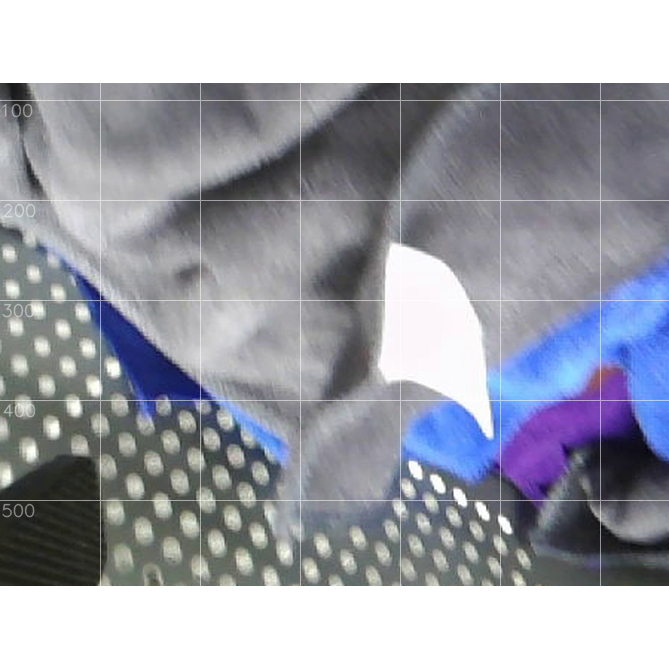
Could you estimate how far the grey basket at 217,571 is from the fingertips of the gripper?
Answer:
144 mm.
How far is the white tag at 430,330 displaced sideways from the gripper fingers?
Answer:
Right 10 mm.
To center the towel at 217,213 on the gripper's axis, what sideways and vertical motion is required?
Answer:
Left 42 mm and up 31 mm.
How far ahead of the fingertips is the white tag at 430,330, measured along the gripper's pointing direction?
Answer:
57 mm.
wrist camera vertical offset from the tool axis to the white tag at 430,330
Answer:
Up 8 mm.
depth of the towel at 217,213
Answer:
181 mm.
